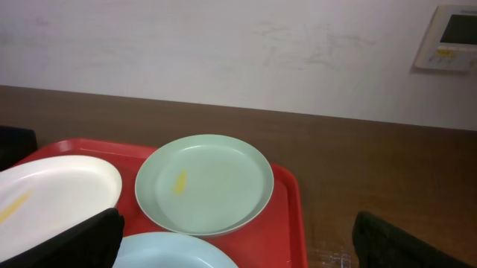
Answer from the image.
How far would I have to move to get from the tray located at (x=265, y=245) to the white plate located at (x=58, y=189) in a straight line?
28.7cm.

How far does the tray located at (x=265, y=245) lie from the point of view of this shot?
27.4cm.

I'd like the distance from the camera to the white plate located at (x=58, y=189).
32.8cm.

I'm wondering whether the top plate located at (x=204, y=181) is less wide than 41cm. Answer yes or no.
Yes.

